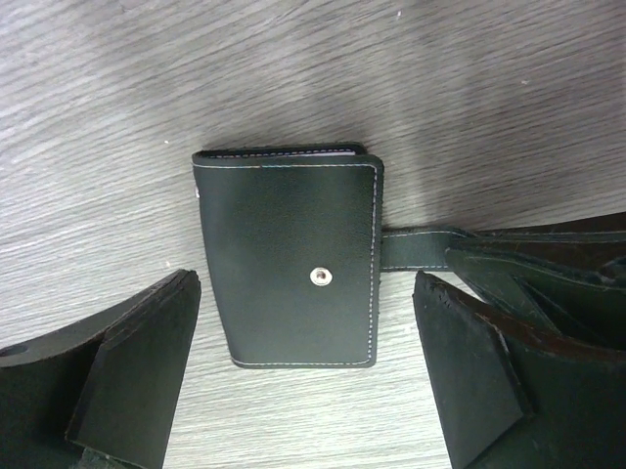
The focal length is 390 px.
Estimate how far the point at column 586, row 272 lies from the point at column 442, row 274 in the physical scene. Round it.
0.08 meters

Estimate the true distance between the point at column 571, row 425 and the point at column 222, row 412. Round it.
About 0.22 meters, straight-line.

Is the camera closer to the point at column 119, row 352 than to the point at column 198, row 358? (yes/no)
Yes.

